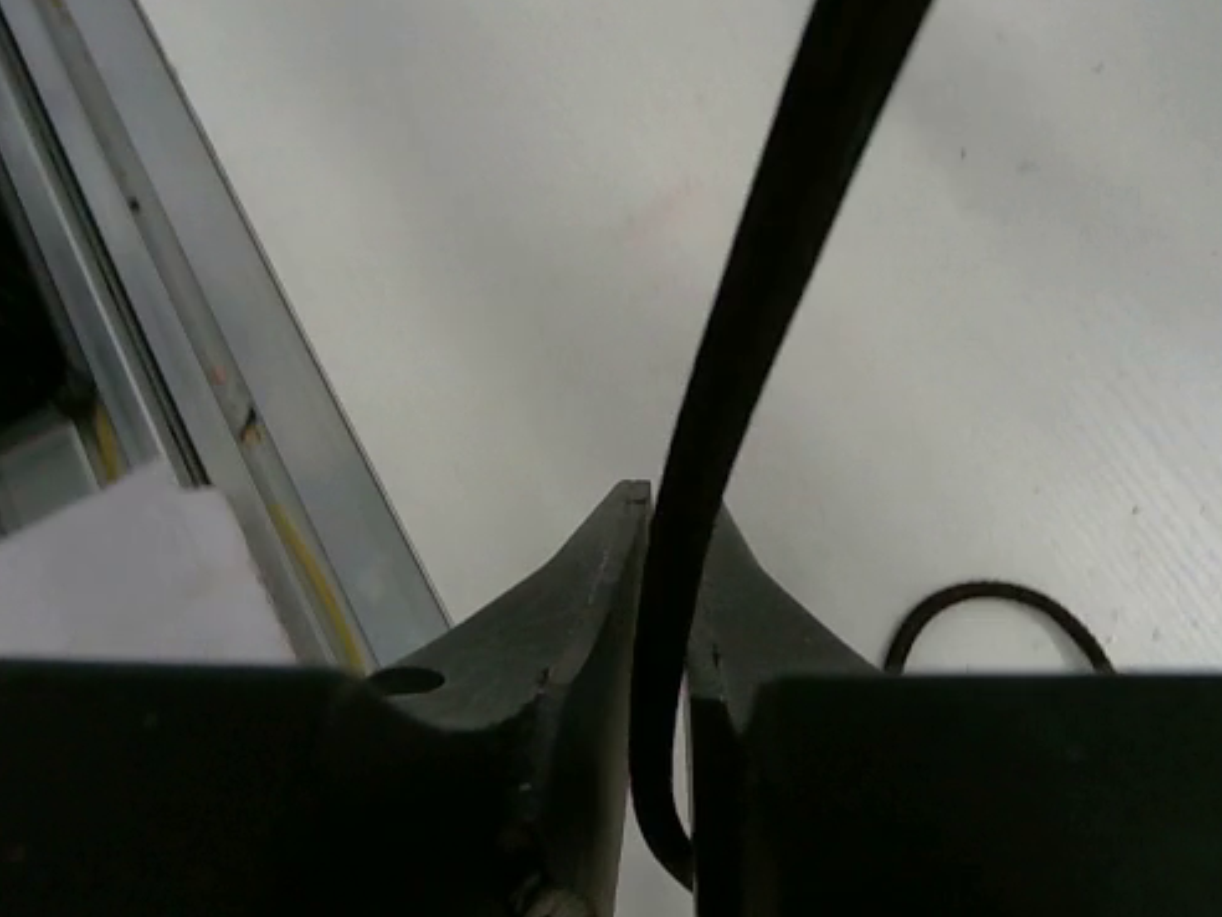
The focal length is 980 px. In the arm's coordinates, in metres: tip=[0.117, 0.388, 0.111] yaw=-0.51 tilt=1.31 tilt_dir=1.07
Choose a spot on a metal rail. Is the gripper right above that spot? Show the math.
Metal rail: at (132, 212)
Spot straight below the gripper: (679, 630)
Offset right in the image ~ -0.169 m
Offset up in the image ~ 0.124 m
Image right, in the arm's axes = (cos(yaw), sin(yaw)) = (cos(-0.51), sin(-0.51)) = (0.873, -0.488)
Image up, in the arm's axes = (-sin(yaw), cos(yaw)) = (0.488, 0.873)
Move = offset right * image right + offset up * image up = -0.169 * (0.873, -0.488) + 0.124 * (0.488, 0.873) = (-0.087, 0.191) m
Goal = tip + move = (0.117, 0.388) + (-0.087, 0.191) = (0.030, 0.579) m
Distance to move = sqrt((-0.087)**2 + 0.191**2) = 0.210 m
Lined up (within 0.02 m)? 0.210 >= 0.02, so no
